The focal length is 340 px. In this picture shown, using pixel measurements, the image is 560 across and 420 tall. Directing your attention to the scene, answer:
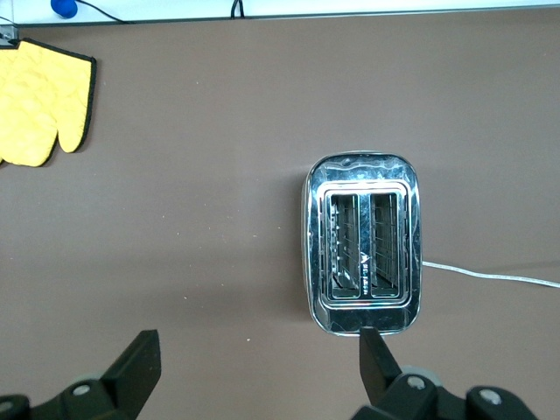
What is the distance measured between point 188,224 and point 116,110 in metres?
0.25

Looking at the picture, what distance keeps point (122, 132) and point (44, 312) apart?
14.72 inches

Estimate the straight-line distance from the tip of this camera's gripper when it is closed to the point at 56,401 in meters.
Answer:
0.09

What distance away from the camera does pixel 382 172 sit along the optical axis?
44.8 cm

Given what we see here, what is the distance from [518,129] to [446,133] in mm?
134

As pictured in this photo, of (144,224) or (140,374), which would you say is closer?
(140,374)

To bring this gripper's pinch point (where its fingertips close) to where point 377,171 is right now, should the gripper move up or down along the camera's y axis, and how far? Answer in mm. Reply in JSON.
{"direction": "up", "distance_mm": 112}

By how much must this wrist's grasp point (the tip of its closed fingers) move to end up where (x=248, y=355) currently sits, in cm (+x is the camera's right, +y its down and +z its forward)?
(-5.3, 21.2, 47.1)

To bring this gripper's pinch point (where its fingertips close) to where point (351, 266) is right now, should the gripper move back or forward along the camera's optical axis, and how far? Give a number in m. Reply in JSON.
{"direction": "forward", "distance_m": 0.307}

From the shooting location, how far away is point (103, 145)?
2.074 feet

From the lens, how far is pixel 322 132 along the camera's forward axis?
628mm

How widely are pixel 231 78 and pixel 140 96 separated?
0.17m

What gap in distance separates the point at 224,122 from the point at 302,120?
0.14 metres

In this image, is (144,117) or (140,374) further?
(144,117)

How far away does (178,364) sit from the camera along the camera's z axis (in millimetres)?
637

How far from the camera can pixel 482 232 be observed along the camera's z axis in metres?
0.62

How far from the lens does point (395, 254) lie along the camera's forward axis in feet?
1.55

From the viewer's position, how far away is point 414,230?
45.0 centimetres

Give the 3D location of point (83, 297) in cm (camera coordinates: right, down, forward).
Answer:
(-37.7, 16.4, 63.6)

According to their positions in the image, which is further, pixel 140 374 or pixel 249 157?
pixel 249 157

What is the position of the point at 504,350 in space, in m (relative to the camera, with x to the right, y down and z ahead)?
(0.416, 0.260, 0.627)

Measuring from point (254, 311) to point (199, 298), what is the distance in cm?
10.4

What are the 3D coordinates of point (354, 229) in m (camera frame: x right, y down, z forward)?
(0.097, 0.024, 0.452)

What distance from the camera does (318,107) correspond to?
2.058ft

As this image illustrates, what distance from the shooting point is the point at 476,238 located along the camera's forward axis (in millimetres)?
626
